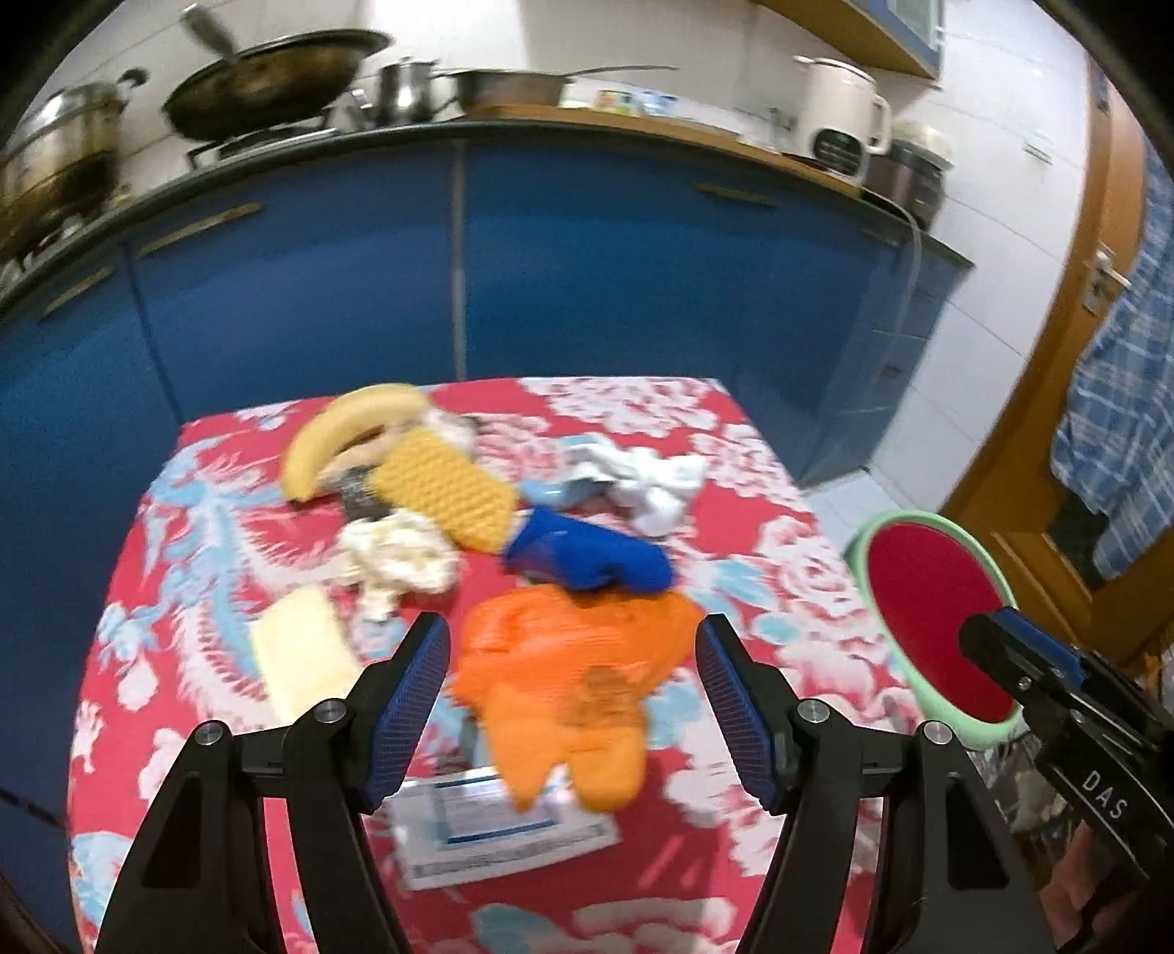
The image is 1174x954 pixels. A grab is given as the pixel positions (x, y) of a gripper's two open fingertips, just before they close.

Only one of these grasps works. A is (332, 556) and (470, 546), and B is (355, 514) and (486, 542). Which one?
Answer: A

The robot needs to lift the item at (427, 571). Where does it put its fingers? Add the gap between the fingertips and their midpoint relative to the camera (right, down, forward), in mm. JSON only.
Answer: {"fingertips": [[333, 556], [475, 583]], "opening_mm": 89, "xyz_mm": [-99, 37, 237]}

